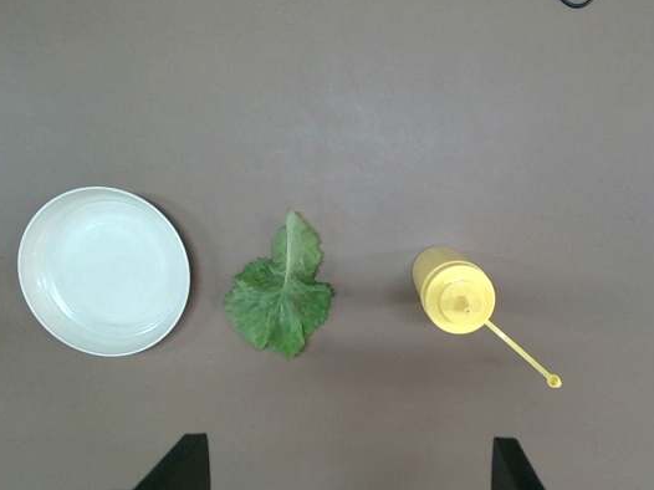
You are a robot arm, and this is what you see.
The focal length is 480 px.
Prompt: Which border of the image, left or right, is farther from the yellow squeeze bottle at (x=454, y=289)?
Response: Left

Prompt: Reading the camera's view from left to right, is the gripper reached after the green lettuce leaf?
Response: Yes

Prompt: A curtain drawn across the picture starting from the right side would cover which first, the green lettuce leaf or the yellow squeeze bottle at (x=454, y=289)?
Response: The yellow squeeze bottle

